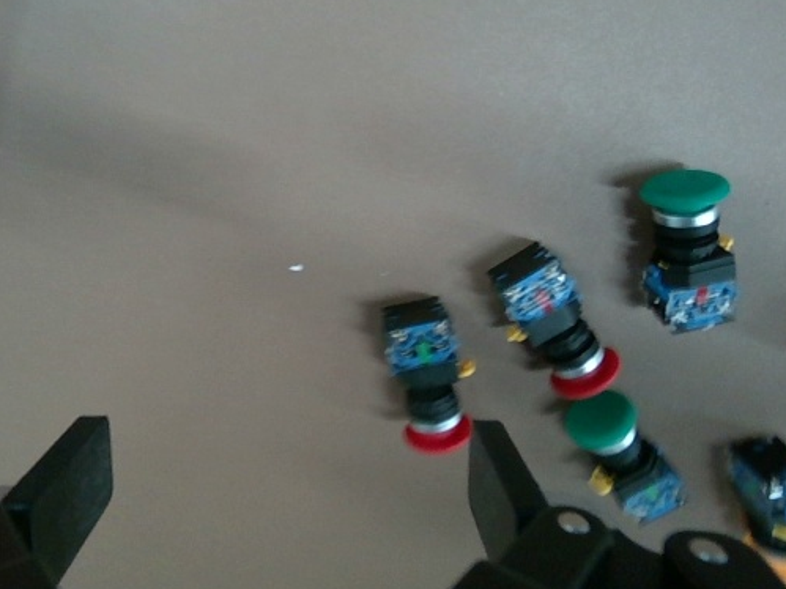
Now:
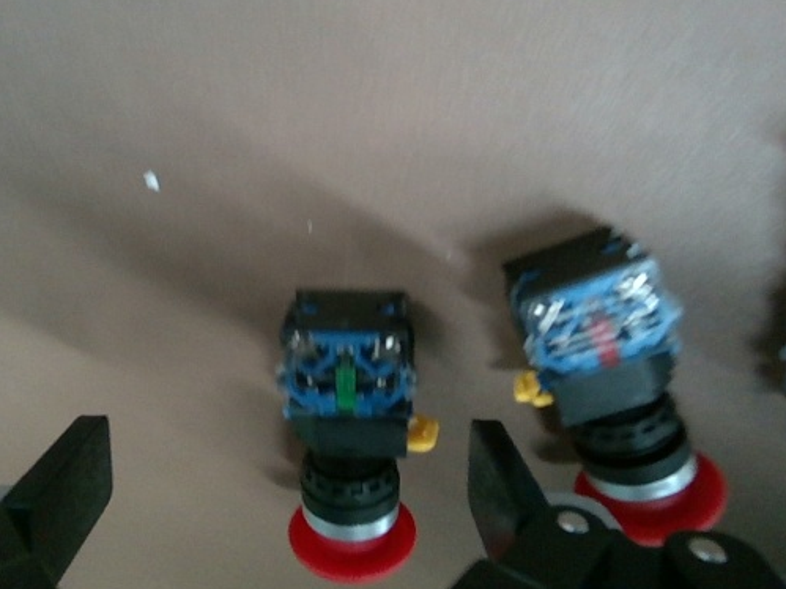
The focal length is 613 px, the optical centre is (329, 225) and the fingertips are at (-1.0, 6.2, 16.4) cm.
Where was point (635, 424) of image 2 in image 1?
[568, 338]
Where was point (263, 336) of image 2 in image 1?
[371, 335]
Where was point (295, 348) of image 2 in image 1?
[393, 339]
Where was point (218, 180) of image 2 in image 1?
[331, 261]
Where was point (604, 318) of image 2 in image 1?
[541, 291]
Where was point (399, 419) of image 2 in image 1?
[452, 363]
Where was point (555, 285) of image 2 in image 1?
[515, 280]
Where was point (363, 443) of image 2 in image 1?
[436, 379]
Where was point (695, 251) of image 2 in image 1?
[582, 244]
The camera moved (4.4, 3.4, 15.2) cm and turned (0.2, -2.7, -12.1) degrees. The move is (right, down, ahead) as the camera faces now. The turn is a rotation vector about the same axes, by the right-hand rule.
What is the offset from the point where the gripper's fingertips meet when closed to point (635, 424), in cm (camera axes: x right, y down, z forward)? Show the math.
Same point in image 1: (568, 338)
Lens distortion: small
With the camera's turn undone = (568, 338) rotated by (-0.2, 2.7, 12.1) degrees = (572, 394)
Shift in x = 572 - 635 = -63 px
Pixels from centre = 572 - 329 = 243 px
Depth = (focal length × move right - pixels from centre × move ahead) / shift = (613 × 4.4 - 243 × 15.2) / (-63) = (2697.2 - 3693.6) / (-63) = -996.4 / (-63) = 15.8 cm
Right of the camera = (x - centre x) × depth / focal length = (635 - 329) × 15.8 / 613 = 7.9 cm
Down from the camera = (y - centre y) × depth / focal length = (424 - 225) × 15.8 / 613 = 5.1 cm
From the fingertips = (right, down, depth) - fingertips = (7.9, 5.1, 15.8) - (-1.0, 6.2, 16.4) = (8.9, -1.1, -0.6) cm
Would closing now pinch that exact spot? no
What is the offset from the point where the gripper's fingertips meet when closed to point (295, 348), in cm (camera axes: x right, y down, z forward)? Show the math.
Same point in image 1: (393, 339)
Lens distortion: small
With the camera's turn undone = (393, 339) rotated by (-0.2, 2.7, 12.1) degrees = (396, 356)
Shift in x = 396 - 295 = 101 px
Pixels from centre = 396 - 329 = 67 px
Depth = (focal length × move right - pixels from centre × move ahead) / shift = (613 × 4.4 - 67 × 15.2) / 101 = (2697.2 - 1018.4) / 101 = 1678.8 / 101 = 16.6 cm
Right of the camera = (x - centre x) × depth / focal length = (295 - 329) × 16.6 / 613 = -0.9 cm
Down from the camera = (y - centre y) × depth / focal length = (348 - 225) × 16.6 / 613 = 3.3 cm
From the fingertips = (right, down, depth) - fingertips = (-0.9, 3.3, 16.6) - (-1.0, 6.2, 16.4) = (0.1, -2.9, 0.2) cm
Would closing now pinch that exact spot? no
